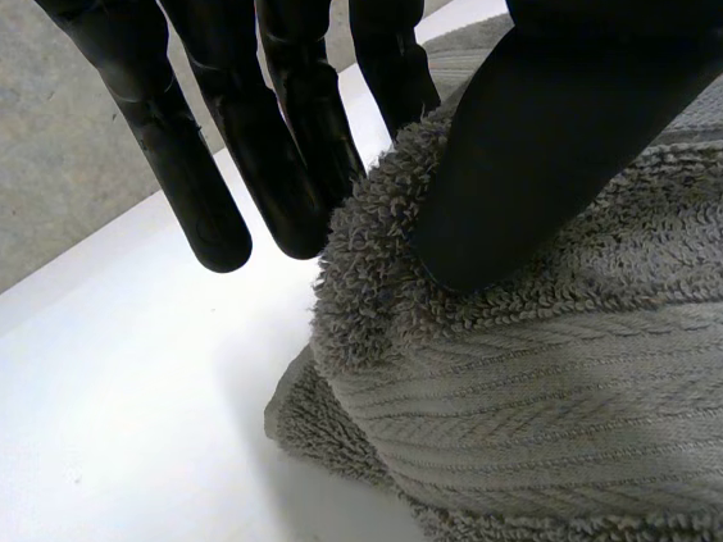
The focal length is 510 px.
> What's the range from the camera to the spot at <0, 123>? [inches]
Approx. 22 inches.
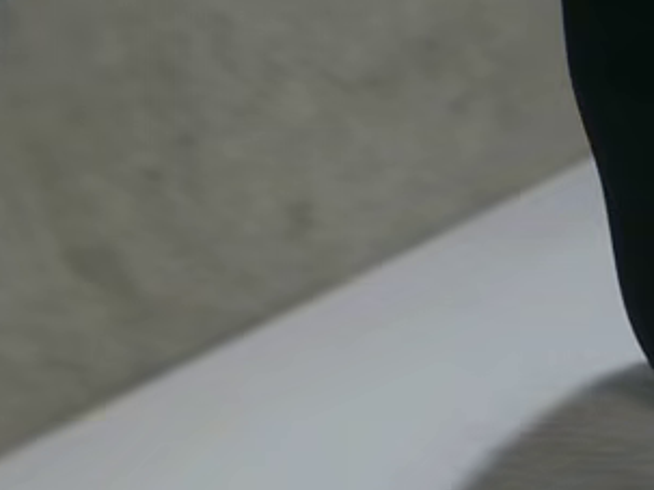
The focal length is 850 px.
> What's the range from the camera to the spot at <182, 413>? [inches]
Approx. 23 inches.
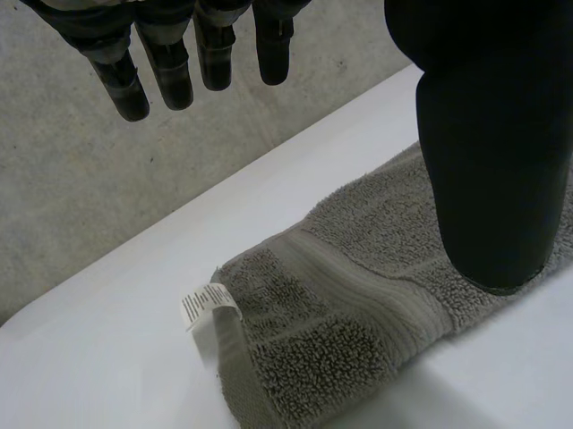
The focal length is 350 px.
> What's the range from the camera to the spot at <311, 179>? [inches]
Approx. 19 inches.
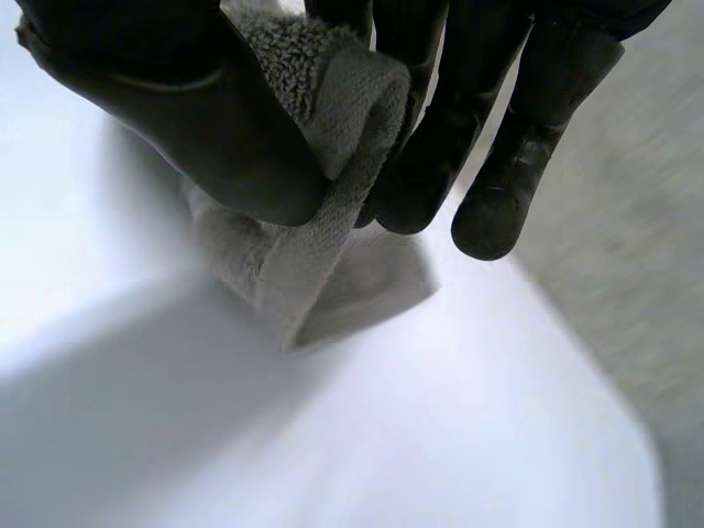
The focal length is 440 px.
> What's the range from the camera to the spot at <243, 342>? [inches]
Approx. 9 inches.
